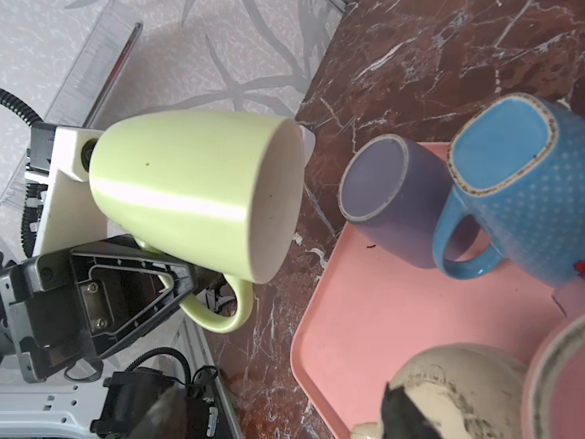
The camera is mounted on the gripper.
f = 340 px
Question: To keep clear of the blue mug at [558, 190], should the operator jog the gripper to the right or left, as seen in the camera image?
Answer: Left.

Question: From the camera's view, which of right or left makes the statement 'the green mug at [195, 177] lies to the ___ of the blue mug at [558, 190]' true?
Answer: Left.

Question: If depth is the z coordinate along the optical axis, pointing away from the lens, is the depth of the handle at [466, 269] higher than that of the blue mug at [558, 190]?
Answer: Yes.

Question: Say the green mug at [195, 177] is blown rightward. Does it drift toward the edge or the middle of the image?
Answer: The middle.

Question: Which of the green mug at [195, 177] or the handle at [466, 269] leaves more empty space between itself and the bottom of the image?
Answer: The green mug.

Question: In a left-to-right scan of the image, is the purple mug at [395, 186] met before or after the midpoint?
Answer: After.

